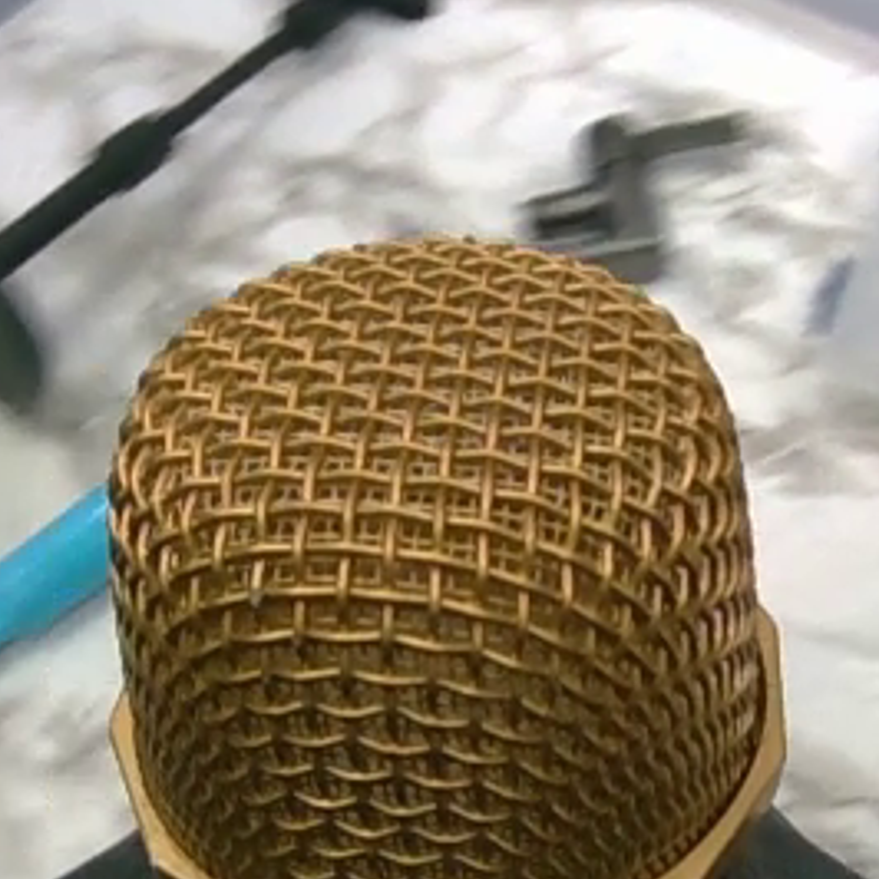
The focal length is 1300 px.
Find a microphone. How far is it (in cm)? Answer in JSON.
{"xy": [451, 718], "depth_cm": 8.3}
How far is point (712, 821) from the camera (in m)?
0.099
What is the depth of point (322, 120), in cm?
66.9
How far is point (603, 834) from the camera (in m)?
0.091
